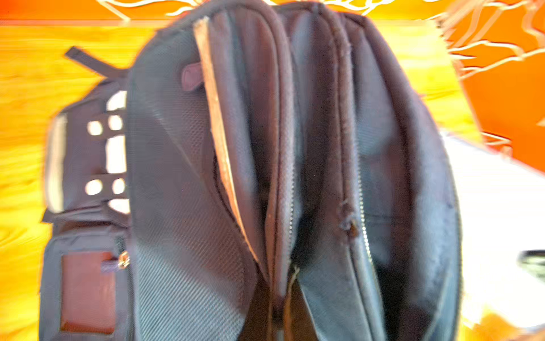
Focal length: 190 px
Q1. Estimate the true distance between the spot at (64,238) and the spot at (58,192). Use millimetres. Answer in a sentence.
A1. My estimate is 43 mm.

Q2. Distance of the spot at (110,40) relative to the spot at (52,246) in millimetres? Tell me briefly.
A2. About 355 mm apart.

Q3. I want to know how far the spot at (86,197) is from the camera. Use millimetres. Answer in a sentence.
A3. Its depth is about 189 mm.

Q4. How far away does the spot at (459,45) sit from the point where this was shot in millimetres? Tell me briefly.
A4. Estimated at 576 mm.

